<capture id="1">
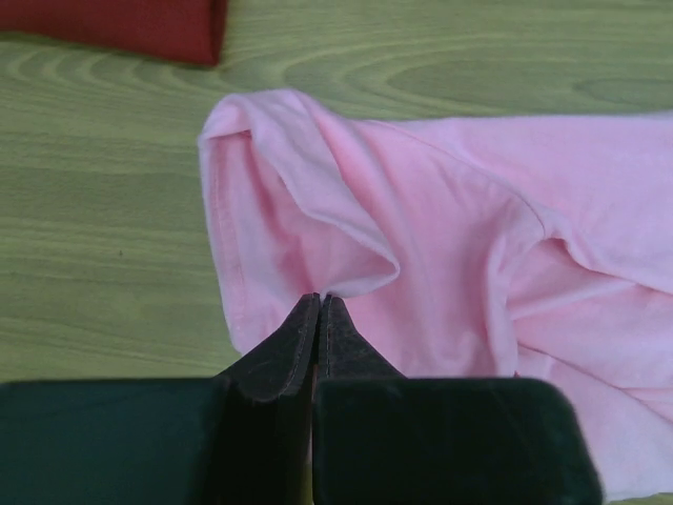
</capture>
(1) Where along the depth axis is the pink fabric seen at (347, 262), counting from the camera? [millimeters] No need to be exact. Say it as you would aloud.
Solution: two hundred eighteen millimetres
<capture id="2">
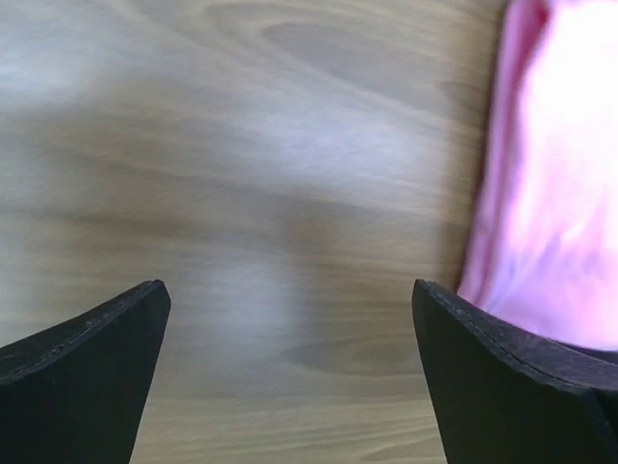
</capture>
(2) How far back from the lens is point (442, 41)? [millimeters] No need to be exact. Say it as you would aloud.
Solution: two hundred twenty-six millimetres
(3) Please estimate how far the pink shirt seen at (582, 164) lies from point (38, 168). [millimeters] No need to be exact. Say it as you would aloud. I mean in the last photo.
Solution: two hundred seventy-two millimetres
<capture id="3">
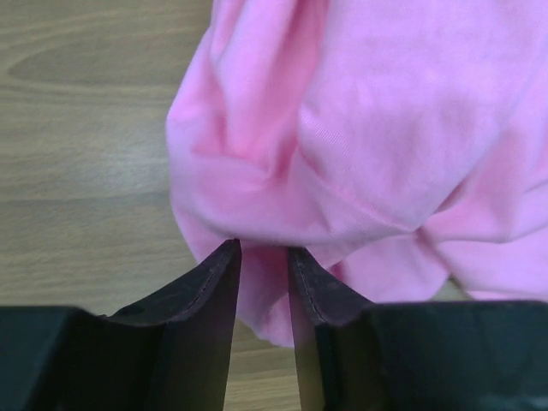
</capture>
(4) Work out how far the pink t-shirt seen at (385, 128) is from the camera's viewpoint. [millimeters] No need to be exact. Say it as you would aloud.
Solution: one hundred three millimetres
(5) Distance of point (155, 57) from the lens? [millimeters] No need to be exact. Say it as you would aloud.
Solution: one hundred sixty-eight millimetres
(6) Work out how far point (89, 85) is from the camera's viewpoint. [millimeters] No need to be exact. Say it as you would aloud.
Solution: one hundred sixty-eight millimetres
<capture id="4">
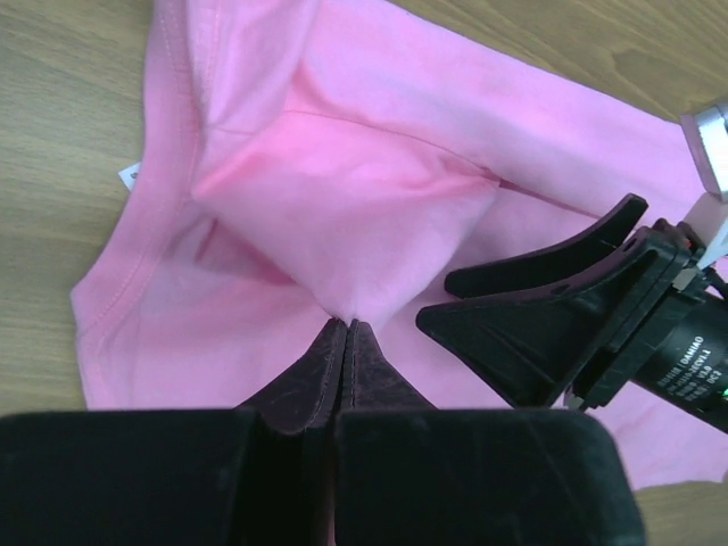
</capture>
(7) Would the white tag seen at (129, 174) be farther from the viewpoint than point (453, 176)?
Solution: no
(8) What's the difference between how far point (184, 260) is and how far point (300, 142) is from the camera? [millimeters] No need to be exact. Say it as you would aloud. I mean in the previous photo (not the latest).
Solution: sixty-five millimetres
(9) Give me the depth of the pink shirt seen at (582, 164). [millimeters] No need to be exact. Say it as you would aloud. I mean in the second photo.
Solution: two hundred fifty-seven millimetres
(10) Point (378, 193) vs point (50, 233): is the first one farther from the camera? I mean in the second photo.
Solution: yes
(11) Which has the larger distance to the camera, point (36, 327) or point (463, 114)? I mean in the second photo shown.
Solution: point (463, 114)
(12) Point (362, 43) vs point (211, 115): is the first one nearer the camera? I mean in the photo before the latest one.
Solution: yes
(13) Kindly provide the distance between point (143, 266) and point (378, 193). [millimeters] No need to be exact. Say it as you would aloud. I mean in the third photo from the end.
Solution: one hundred seventeen millimetres
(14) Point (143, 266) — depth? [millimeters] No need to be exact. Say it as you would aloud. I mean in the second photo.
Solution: one hundred ninety millimetres
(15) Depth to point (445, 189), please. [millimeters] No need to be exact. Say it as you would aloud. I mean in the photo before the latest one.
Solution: one hundred five millimetres
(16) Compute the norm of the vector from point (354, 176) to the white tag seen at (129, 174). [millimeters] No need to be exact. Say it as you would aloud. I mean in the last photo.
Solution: one hundred ten millimetres
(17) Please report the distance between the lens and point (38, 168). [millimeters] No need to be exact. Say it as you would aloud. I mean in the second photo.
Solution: one hundred sixty-seven millimetres
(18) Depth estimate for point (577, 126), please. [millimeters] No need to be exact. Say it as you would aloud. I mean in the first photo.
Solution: two hundred two millimetres
